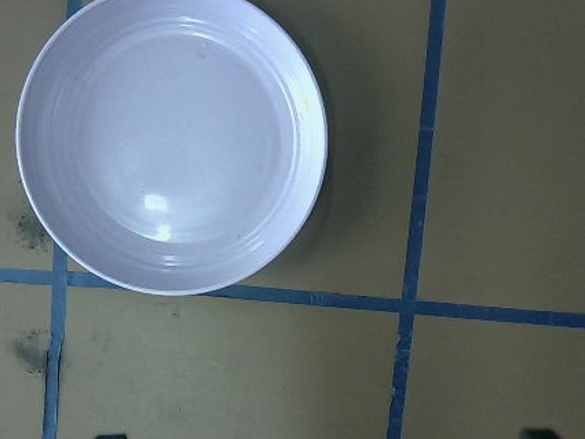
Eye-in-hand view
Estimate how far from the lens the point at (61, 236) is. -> 16.1 inches.
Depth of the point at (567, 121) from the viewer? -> 17.0 inches.
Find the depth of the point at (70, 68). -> 16.0 inches.
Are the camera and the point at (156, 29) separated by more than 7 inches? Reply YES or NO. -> YES.
